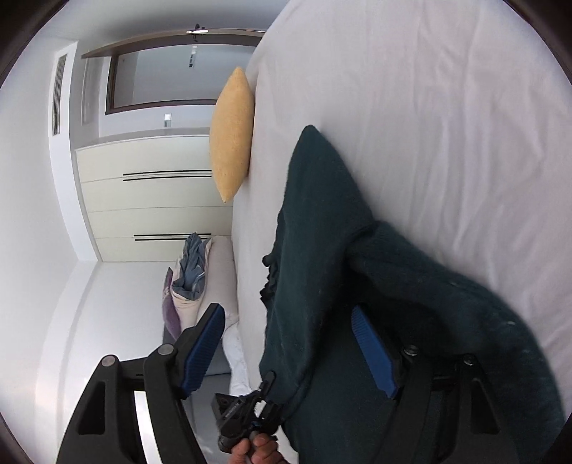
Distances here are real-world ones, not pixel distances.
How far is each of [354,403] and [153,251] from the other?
2665 millimetres

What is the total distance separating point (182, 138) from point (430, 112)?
2.108 meters

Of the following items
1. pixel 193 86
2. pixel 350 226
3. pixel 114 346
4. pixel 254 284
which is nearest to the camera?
pixel 350 226

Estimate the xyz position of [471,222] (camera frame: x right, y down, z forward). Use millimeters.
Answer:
(69, -9, 61)

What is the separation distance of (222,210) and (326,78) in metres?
2.180

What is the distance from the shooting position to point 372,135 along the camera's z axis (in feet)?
0.378

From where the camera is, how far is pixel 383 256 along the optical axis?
10.3 cm

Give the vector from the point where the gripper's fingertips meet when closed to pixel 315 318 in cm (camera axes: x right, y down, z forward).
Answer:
(2.0, 2.0, 3.1)

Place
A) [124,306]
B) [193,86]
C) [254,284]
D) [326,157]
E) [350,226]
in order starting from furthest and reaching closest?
1. [193,86]
2. [124,306]
3. [254,284]
4. [326,157]
5. [350,226]

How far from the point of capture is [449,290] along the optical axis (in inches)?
2.65

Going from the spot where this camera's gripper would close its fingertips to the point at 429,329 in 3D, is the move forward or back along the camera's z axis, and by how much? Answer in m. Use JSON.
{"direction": "back", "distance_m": 0.048}

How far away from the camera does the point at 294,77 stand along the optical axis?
0.774ft

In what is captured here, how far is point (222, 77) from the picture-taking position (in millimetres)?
2401

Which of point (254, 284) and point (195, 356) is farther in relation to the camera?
point (254, 284)

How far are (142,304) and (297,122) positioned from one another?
2333mm

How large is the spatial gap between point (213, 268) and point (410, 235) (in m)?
1.341

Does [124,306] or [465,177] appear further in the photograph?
[124,306]

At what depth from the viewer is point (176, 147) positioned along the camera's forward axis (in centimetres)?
169.7

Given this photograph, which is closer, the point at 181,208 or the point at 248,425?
the point at 248,425

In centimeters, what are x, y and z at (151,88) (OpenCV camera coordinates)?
(-201.0, -230.4, 213.5)

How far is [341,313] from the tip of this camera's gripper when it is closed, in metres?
0.048

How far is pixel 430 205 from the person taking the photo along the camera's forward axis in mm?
82

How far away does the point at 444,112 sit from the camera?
63mm

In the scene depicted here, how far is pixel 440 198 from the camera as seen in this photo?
7.6 centimetres

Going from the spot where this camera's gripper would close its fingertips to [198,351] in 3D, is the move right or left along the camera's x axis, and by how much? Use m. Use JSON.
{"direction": "left", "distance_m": 0.038}

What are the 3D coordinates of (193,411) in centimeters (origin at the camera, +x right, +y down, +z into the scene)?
(-65.8, 116.1, 109.8)

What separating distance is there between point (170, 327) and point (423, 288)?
1.554m
